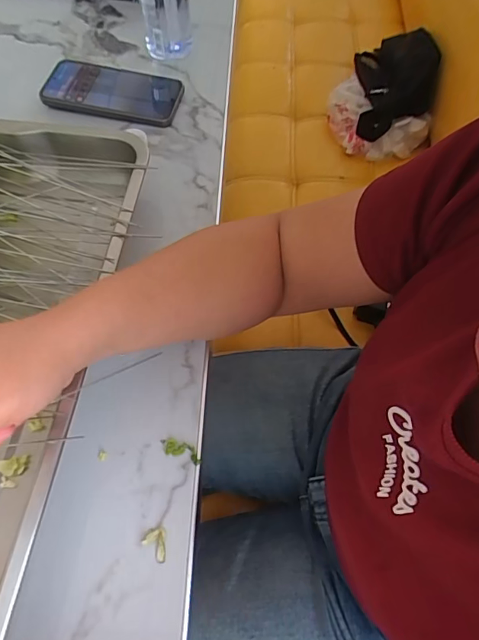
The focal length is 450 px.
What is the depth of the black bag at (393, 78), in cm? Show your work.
Endpoints: (423, 28), (361, 139)
Physical size ~ 26.3 cm
Size in the image = sqrt((423 - 361)**2 + (139 - 28)**2) = 127 px
Depth = focal length * physical size / size in the image = 450 * 26.3 / 127 = 93.2 cm
